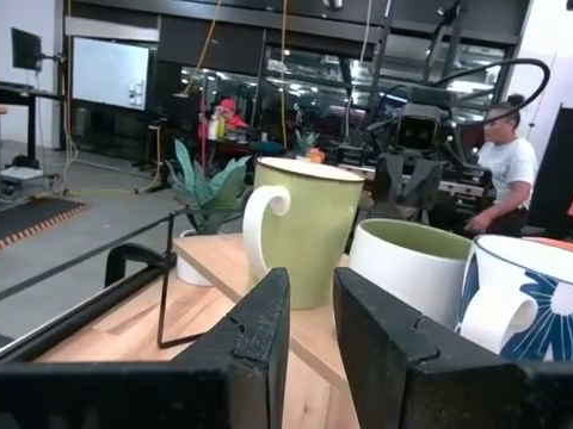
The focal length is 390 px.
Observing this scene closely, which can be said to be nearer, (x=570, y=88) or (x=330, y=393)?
(x=330, y=393)

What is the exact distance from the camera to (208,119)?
15.349 feet

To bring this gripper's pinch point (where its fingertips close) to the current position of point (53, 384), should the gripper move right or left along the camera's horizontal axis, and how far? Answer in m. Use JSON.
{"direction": "left", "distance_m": 0.028}

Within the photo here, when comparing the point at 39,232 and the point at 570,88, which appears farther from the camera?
the point at 570,88

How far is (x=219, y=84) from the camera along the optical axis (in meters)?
4.929

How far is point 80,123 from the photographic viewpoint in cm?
530.5

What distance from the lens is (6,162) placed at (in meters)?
3.860

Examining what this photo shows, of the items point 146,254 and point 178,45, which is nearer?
point 146,254

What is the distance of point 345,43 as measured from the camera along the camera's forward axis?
4.733 m

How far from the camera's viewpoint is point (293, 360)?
522mm

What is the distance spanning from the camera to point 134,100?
16.940 feet

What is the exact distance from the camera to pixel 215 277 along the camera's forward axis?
0.379 meters

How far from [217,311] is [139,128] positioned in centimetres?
518.2

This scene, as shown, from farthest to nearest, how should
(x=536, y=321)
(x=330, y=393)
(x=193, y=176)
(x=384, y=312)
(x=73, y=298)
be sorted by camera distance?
(x=73, y=298), (x=193, y=176), (x=330, y=393), (x=536, y=321), (x=384, y=312)

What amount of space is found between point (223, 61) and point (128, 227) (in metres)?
2.581

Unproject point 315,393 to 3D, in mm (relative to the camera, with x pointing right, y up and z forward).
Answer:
(35, -217, 465)

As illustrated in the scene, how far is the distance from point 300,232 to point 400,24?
16.458 feet

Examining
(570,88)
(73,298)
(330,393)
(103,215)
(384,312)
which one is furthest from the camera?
(570,88)

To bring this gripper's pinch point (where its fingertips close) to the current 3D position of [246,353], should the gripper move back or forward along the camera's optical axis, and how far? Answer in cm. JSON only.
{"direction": "back", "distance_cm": 4.9}

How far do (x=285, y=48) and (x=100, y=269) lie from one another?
11.548 ft

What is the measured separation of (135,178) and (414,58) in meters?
3.805

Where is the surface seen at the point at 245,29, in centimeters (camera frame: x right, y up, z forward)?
(-52.2, 234.0, 485.4)

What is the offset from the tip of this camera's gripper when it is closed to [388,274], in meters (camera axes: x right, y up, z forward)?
(0.058, -0.018, 0.137)

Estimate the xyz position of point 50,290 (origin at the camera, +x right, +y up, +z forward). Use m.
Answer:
(-1.408, -0.453, 2.245)

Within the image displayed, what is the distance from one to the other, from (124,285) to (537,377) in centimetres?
63.7

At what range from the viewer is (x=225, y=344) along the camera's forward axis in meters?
0.063

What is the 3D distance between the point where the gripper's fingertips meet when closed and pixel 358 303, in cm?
3.0
